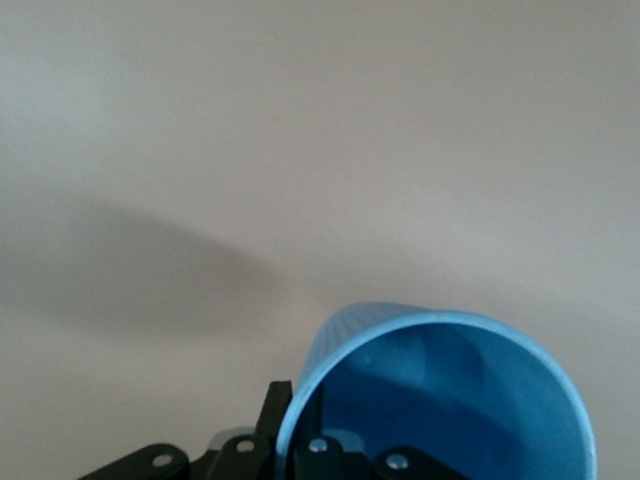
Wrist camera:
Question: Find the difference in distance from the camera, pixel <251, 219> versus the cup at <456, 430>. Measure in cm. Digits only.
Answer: 11.6

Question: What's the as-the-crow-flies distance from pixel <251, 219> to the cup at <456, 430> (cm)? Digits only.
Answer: 17.6

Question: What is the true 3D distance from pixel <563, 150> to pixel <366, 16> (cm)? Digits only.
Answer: 16.9

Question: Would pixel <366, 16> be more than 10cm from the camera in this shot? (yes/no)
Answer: Yes.

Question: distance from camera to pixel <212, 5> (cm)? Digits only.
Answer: 28.7

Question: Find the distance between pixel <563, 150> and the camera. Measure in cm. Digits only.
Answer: 34.2

